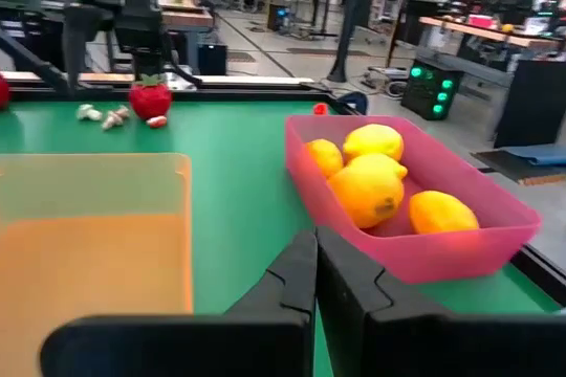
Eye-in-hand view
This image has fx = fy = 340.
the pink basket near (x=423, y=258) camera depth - 29 cm
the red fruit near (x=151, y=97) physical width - 6 cm
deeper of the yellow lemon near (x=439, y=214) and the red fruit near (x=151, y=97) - The red fruit
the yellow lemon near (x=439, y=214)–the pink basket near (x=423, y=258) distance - 6 cm
